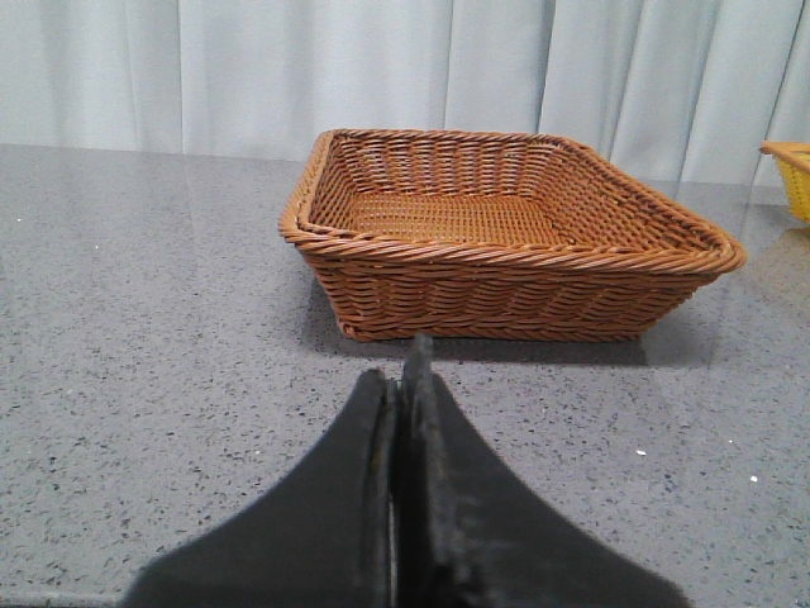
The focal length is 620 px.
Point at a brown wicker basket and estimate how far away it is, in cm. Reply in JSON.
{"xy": [506, 233], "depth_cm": 50.1}
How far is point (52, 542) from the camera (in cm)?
20.5
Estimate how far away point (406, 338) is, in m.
0.343
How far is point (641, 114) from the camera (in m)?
0.764
